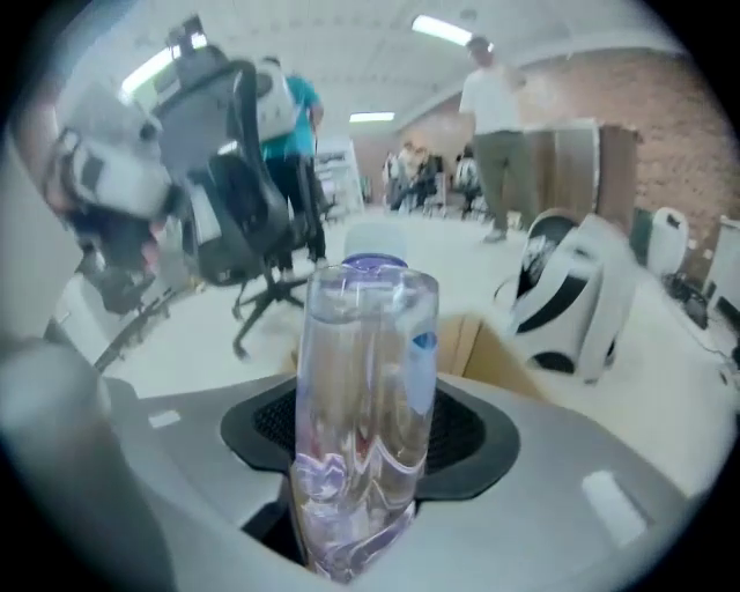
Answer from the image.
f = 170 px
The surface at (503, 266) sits 102.1 centimetres from the camera.
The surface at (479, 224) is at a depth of 186.5 centimetres.
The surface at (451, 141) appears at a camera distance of 308.4 centimetres.
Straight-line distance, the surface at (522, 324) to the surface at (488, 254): 99.7 centimetres.
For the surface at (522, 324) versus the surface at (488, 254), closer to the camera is the surface at (522, 324).
